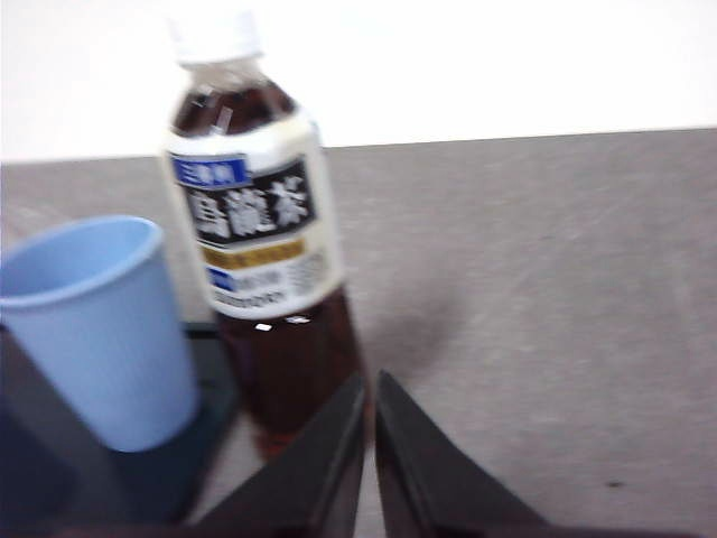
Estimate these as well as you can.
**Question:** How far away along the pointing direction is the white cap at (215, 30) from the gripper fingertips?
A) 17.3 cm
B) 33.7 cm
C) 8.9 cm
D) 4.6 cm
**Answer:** C

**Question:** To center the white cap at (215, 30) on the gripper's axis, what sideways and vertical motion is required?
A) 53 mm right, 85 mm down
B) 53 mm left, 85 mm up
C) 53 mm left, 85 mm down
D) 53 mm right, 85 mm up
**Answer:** B

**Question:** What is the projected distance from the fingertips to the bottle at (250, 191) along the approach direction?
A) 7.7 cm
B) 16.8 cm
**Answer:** A

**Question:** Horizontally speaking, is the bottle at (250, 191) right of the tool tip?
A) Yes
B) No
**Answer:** B

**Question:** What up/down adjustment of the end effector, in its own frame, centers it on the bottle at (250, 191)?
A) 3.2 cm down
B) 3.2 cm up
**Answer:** B

